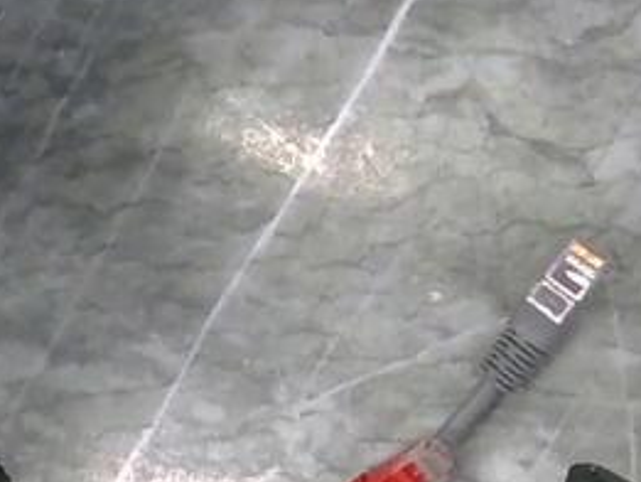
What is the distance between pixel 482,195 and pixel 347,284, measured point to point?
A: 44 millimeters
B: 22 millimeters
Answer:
A
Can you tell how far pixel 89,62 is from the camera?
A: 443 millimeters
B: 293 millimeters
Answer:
B
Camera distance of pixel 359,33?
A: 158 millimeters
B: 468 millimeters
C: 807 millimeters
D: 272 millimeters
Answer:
D
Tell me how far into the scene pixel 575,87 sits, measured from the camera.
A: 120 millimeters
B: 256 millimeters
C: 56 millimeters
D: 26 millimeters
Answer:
B
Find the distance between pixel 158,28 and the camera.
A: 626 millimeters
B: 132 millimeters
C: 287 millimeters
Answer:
C
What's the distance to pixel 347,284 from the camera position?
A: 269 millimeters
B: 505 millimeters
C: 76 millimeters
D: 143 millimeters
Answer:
A
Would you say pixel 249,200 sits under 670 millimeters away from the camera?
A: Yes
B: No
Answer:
A
